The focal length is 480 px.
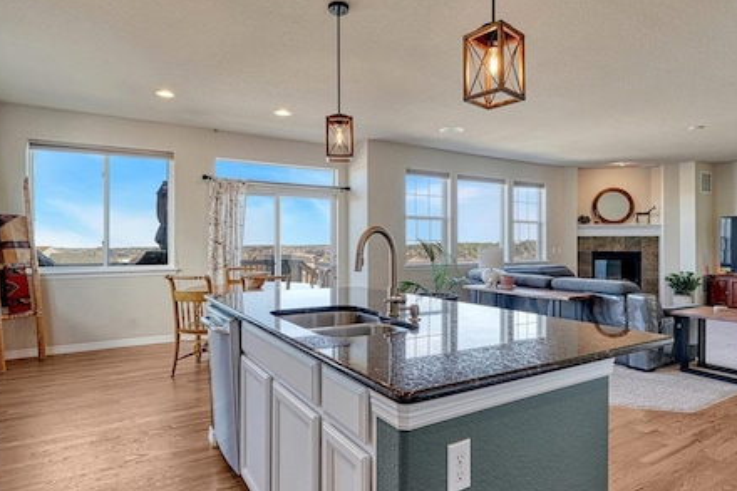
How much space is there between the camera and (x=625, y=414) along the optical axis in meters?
3.25

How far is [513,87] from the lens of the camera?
1846mm

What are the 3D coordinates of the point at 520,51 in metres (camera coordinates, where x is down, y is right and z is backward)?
(-0.69, 0.54, -1.73)

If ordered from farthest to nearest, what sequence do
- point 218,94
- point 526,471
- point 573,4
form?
point 218,94 > point 573,4 > point 526,471

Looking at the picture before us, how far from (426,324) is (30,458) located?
7.95 ft

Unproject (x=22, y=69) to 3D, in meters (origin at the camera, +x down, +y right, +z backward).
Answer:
(-1.43, -2.82, -3.99)

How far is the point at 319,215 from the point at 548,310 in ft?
11.0

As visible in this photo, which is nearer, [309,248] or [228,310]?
[228,310]

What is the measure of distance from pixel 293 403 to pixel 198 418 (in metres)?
2.02

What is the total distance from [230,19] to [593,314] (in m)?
4.12

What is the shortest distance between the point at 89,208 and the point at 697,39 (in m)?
5.89

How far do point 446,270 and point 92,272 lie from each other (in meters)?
4.60

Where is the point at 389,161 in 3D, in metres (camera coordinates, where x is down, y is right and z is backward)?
(-1.17, 0.30, -6.78)

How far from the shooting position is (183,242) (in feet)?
19.0

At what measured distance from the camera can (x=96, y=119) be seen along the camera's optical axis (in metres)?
5.33

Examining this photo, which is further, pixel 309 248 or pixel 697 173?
pixel 697 173

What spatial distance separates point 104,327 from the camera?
5374 millimetres

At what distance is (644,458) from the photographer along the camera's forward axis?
262 cm

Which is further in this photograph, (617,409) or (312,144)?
(312,144)

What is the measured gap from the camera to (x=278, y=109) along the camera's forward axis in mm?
5114

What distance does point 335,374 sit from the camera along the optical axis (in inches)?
53.1

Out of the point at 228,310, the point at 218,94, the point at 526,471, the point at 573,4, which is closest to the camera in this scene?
the point at 526,471

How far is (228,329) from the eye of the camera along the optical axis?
91.2 inches
